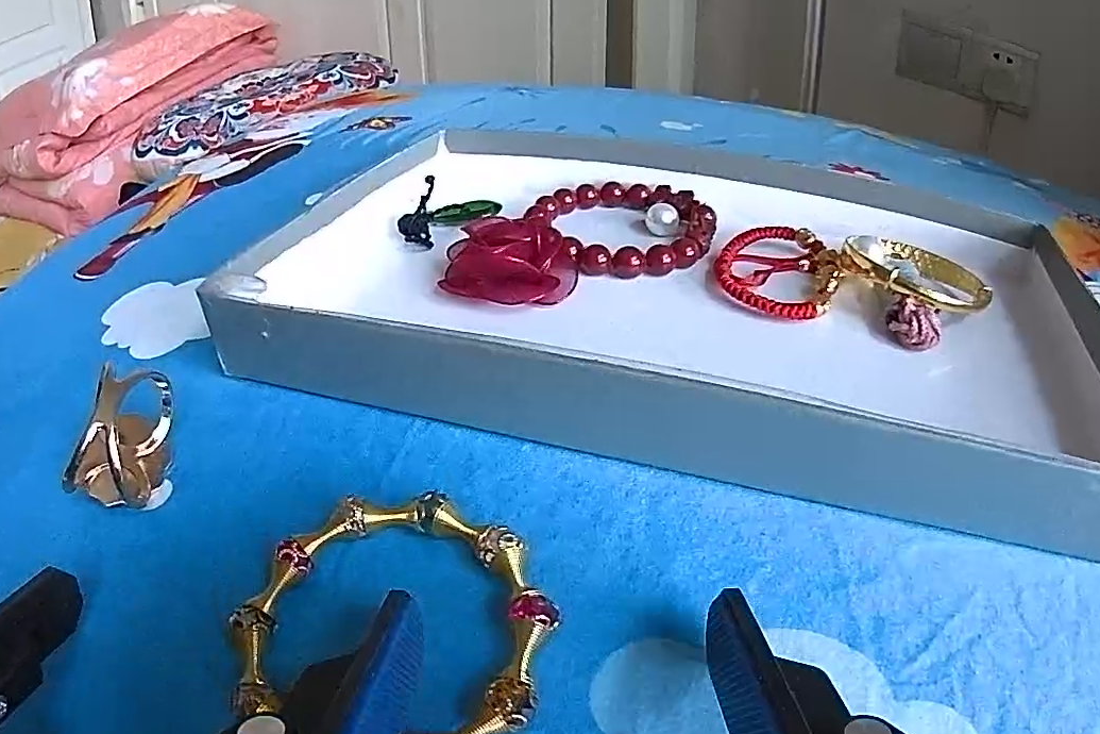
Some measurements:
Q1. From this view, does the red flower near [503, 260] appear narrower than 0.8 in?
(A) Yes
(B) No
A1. B

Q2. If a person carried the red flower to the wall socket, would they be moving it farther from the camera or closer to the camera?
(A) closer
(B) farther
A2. B

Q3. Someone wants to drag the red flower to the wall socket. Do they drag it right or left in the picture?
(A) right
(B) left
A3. A

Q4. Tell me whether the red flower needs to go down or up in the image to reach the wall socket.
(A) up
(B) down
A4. A

